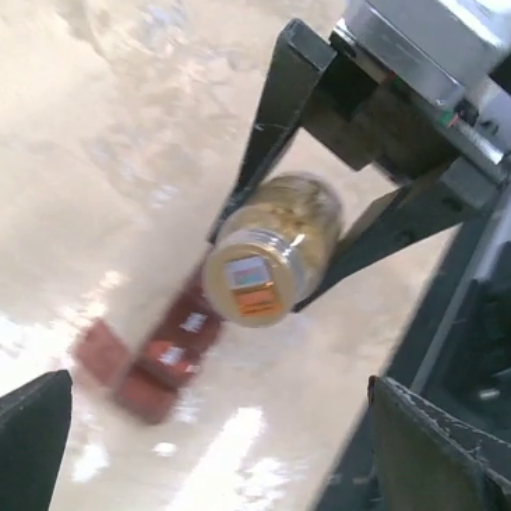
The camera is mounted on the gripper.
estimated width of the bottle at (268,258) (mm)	51
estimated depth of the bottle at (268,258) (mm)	214
